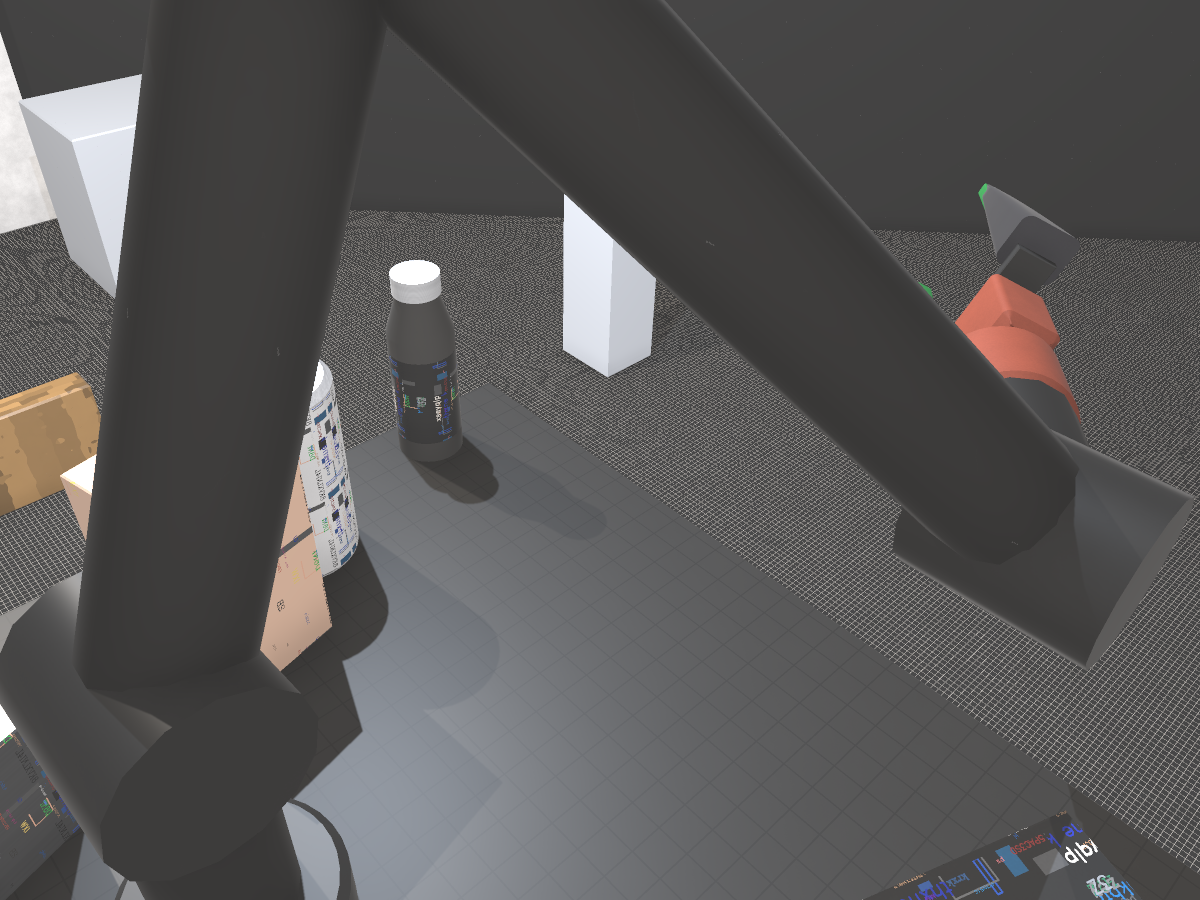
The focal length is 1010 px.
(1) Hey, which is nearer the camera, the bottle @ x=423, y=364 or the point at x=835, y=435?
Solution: the point at x=835, y=435
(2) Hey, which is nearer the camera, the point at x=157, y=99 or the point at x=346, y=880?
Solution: the point at x=157, y=99
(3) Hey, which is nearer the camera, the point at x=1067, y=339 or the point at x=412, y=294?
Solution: the point at x=412, y=294
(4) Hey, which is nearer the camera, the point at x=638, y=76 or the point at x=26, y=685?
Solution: the point at x=638, y=76
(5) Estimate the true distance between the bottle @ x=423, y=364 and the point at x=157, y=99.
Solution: 385 mm
